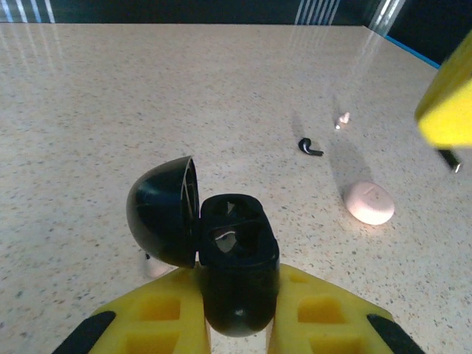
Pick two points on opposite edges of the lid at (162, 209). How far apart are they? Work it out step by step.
Actual size ≈ 2.6 cm
Edges: (162, 164), (162, 260)
Apparent size = 260 - 164 = 96 px
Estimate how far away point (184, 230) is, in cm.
6.3
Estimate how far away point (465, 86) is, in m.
0.110
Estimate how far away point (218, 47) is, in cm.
50.8
